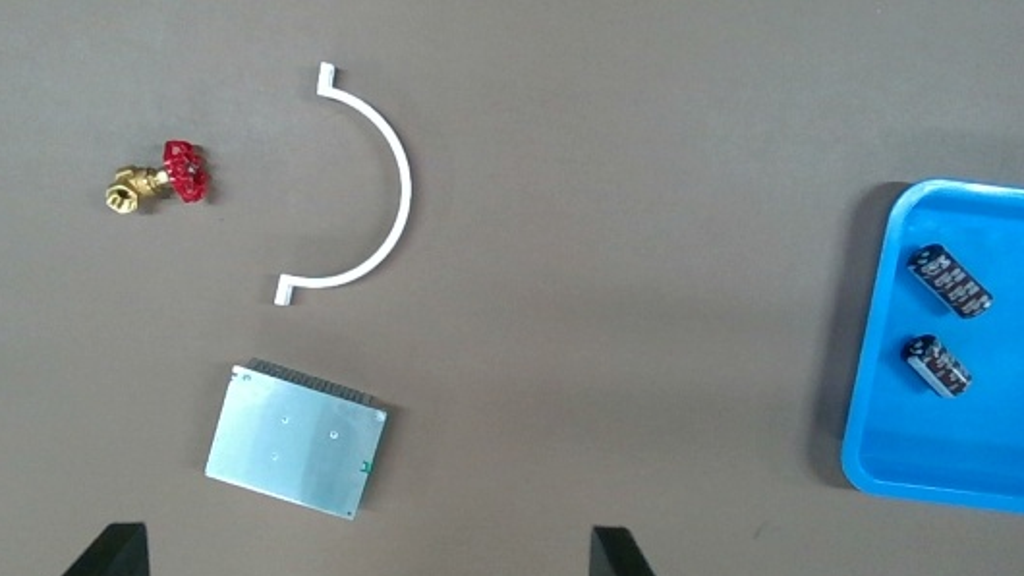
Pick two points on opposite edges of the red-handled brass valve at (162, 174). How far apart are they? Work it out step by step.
Physical size: about 7.5 cm
Edges: (111, 183), (205, 168)
Size in the image = sqrt((205 - 111)^2 + (183 - 168)^2) = 95 px
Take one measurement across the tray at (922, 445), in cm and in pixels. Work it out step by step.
Physical size: about 26.6 cm
Edges: (935, 180), (935, 501)
Size in the image = 501 - 180 = 321 px
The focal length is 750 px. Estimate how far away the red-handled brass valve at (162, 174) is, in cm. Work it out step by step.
Distance from the camera = focal length * physical size / size in the image = 750 * 7.5 / 95 = 59.2 cm
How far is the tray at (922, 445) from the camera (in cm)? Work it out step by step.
Distance from the camera = focal length * physical size / size in the image = 750 * 26.6 / 321 = 62.1 cm
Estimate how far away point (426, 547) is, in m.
0.663
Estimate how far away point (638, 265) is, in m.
0.628
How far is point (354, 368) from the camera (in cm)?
64.3
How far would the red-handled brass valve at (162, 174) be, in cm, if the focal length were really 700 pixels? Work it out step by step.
Distance from the camera = focal length * physical size / size in the image = 700 * 7.5 / 95 = 55.3 cm
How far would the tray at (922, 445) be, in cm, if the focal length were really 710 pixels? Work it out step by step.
Distance from the camera = focal length * physical size / size in the image = 710 * 26.6 / 321 = 58.8 cm
